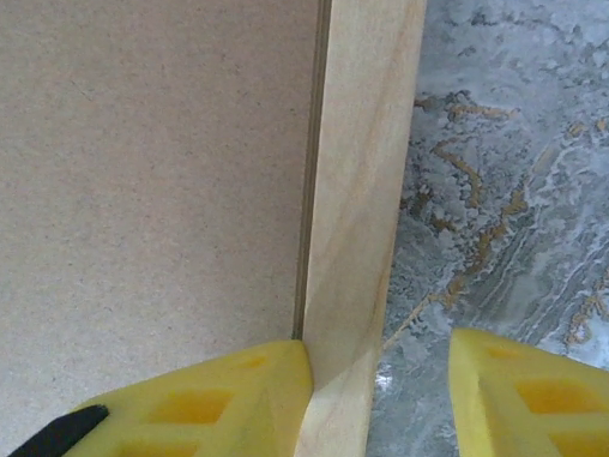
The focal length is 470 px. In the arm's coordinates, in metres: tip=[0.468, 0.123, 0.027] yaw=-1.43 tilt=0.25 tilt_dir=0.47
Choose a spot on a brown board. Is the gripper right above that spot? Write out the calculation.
Brown board: at (149, 44)
Where the gripper would land: (374, 348)
Offset right in the image ≈ -0.039 m
Offset up in the image ≈ 0.061 m
Image right, in the arm's axes = (cos(yaw), sin(yaw)) = (cos(-1.43), sin(-1.43)) = (0.140, -0.990)
Image up, in the arm's axes = (-sin(yaw), cos(yaw)) = (0.990, 0.140)
Move = offset right · image right + offset up · image up = -0.039 · (0.140, -0.990) + 0.061 · (0.990, 0.140) = (0.055, 0.047) m
Target = tip + move = (0.468, 0.123) + (0.055, 0.047) = (0.523, 0.170) m
Distance to move = √(0.055² + 0.047²) = 0.072 m
Lined up (within 0.02 m)? 0.072 ≥ 0.02, so no
